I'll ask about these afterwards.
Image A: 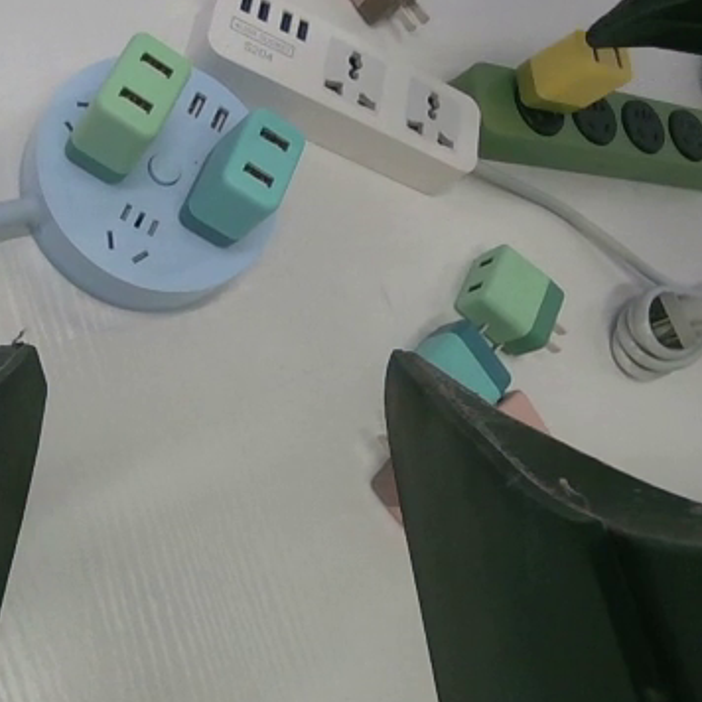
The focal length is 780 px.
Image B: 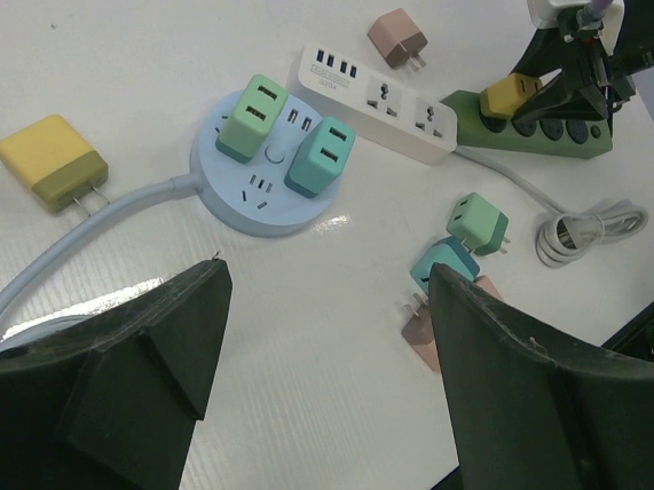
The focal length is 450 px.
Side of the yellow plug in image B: left.
